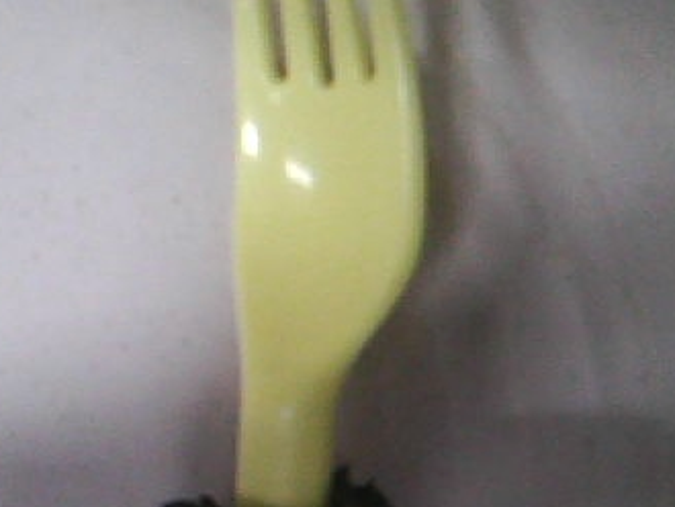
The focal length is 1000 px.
The distance from the camera to pixel (11,409) is 125 millimeters.
From the lens, pixel (115,74) is about 122 millimeters away.
As the crow flies, pixel (248,293) to pixel (146,236) is 20 millimeters.
Pixel (338,195) has a depth from the camera of 109 millimeters.
Along the camera's viewing axis, pixel (645,336) is 117 millimeters out.
